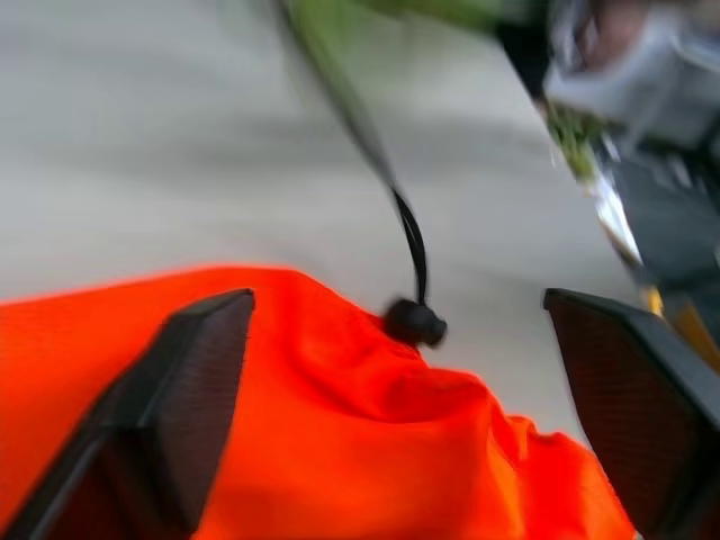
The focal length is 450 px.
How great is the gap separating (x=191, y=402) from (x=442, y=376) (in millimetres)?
100

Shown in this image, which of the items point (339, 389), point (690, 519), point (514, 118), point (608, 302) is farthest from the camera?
point (514, 118)

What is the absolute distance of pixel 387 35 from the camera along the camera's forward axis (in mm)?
448

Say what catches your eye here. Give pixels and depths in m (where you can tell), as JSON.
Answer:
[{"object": "bead", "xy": [415, 322], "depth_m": 0.167}, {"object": "fabric", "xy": [371, 451]}]

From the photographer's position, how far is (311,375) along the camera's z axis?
14.2cm

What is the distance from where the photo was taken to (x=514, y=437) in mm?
136

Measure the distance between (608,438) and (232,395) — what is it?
0.070m

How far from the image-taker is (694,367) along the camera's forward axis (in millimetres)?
64

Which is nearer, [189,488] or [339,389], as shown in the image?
[189,488]

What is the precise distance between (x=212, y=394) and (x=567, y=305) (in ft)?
0.239

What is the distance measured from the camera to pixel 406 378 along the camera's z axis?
5.87 inches

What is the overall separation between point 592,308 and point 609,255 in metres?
0.204

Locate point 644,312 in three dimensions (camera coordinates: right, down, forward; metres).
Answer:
(0.050, 0.007, 0.076)

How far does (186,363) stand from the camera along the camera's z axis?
6.7 cm

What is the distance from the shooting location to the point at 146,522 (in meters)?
0.061

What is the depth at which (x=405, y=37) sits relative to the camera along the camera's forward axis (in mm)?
459

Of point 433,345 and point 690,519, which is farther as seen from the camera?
point 433,345

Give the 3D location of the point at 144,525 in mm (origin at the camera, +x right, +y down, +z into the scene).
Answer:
(-30, 36, 61)
